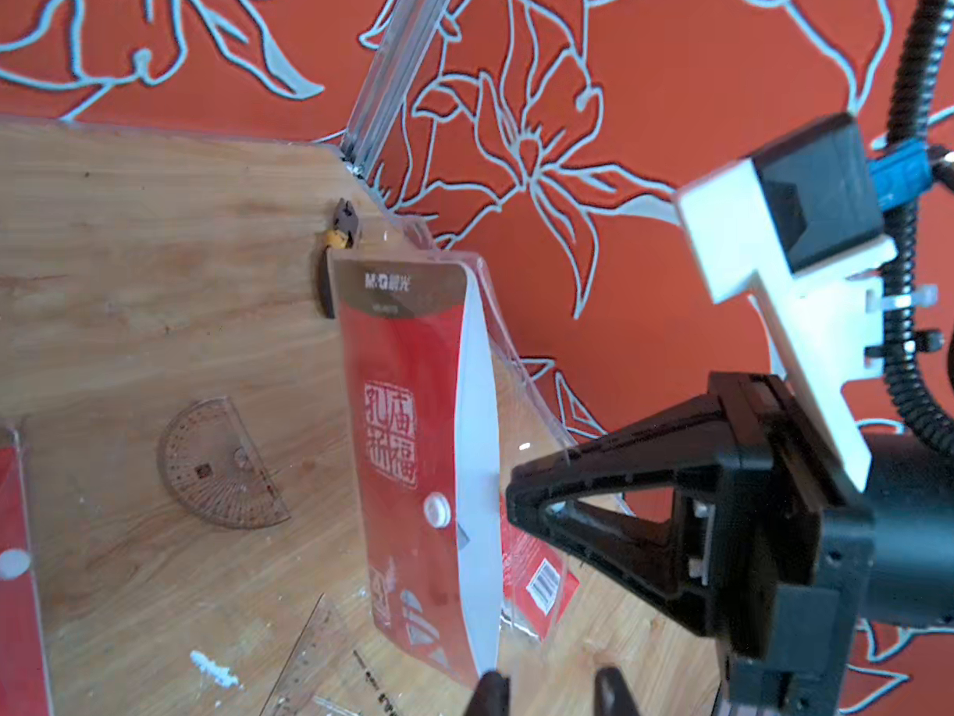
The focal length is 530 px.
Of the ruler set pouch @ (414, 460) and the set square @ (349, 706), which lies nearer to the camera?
The ruler set pouch is closer to the camera.
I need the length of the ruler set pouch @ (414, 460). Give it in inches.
That's around 5.9 in.
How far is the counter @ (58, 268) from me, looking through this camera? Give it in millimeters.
It's 355 mm away.
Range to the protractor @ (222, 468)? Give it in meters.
Maybe 0.345 m.
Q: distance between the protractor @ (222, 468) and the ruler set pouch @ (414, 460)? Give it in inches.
Best guess: 9.4 in.
